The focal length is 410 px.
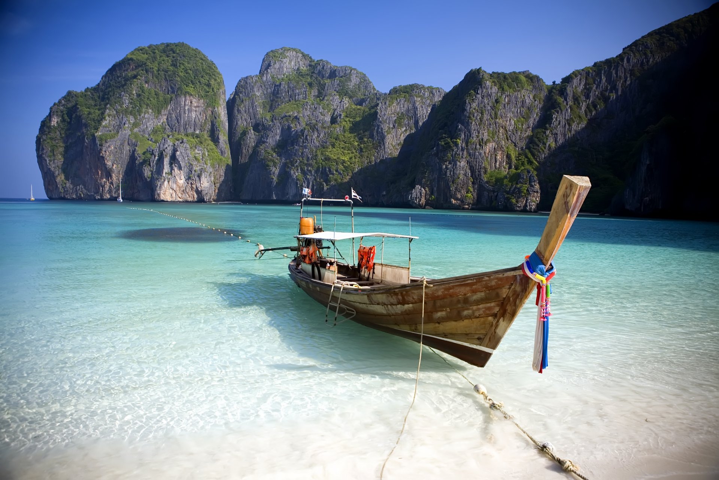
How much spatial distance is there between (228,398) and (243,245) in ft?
64.4

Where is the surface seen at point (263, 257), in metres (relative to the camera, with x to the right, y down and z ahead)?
(-4.76, 0.85, 20.55)

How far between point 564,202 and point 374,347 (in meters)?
4.81

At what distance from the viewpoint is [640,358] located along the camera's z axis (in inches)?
309

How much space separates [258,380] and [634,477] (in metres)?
5.23

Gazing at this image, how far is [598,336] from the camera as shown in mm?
9117

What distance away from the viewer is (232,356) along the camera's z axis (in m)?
7.86

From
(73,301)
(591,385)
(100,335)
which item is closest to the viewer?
(591,385)

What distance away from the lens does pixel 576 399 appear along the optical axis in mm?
6230

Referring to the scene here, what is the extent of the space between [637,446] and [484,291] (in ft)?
8.53

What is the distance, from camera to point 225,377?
6969mm

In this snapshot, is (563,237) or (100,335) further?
(100,335)

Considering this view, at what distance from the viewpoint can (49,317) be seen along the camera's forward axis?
10.1m

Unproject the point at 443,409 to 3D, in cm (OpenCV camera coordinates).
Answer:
(121, 243, 592)

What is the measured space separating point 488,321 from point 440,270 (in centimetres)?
1074

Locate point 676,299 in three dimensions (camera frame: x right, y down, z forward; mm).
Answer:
(9618, 1789, 12539)

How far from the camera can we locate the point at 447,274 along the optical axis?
16.2m

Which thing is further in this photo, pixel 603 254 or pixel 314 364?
pixel 603 254

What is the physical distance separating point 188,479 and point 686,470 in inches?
217

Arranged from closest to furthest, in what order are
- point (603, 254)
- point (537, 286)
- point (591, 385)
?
point (537, 286) < point (591, 385) < point (603, 254)

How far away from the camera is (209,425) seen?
217 inches

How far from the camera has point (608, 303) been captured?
1201cm

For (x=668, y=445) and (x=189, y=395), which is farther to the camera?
(x=189, y=395)
